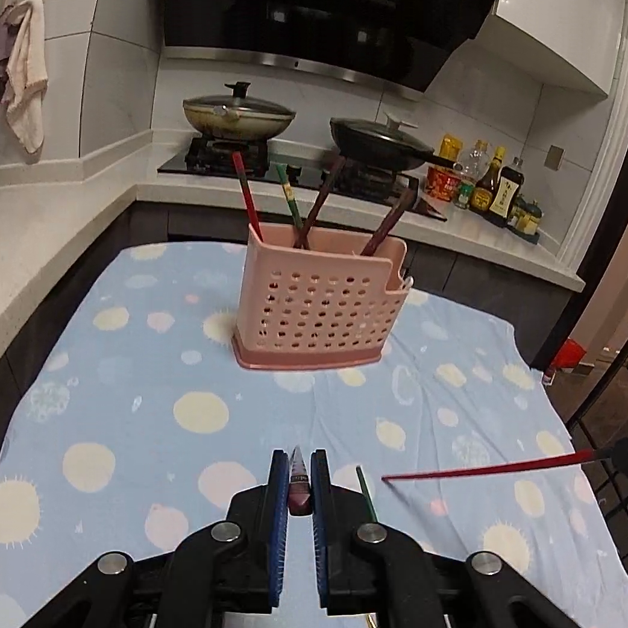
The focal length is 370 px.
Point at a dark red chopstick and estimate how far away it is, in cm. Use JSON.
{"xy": [253, 213], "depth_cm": 34.3}
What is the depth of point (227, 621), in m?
0.208
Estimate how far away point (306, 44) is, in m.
0.843
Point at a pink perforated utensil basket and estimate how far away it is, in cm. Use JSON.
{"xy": [320, 308], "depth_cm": 37.4}
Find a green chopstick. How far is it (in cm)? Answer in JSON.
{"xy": [290, 196], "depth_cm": 34.8}
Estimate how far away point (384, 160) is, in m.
0.905
